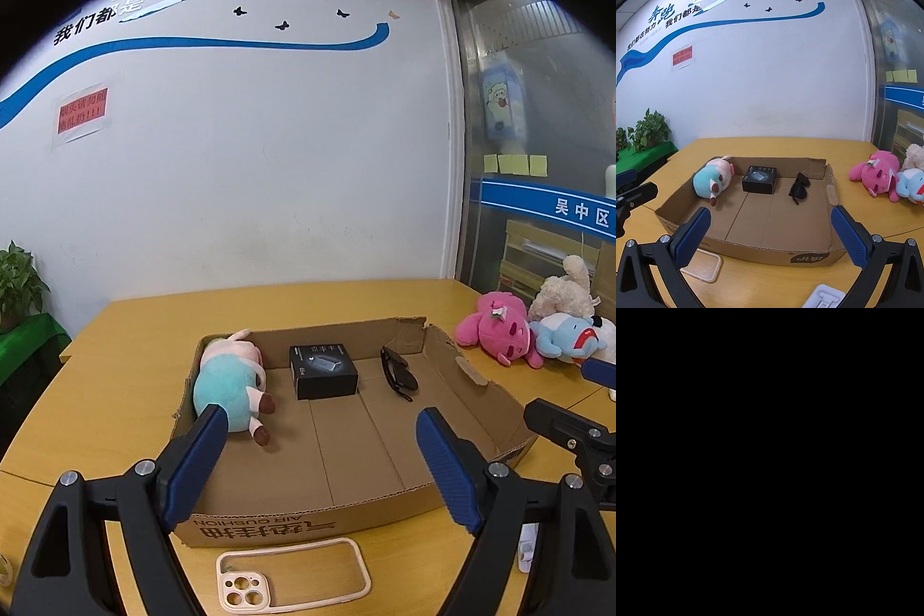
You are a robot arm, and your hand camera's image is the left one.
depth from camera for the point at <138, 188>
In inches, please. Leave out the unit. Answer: 31.1
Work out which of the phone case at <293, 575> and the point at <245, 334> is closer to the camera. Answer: phone case at <293, 575>
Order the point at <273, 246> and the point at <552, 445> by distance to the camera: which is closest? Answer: point at <552, 445>
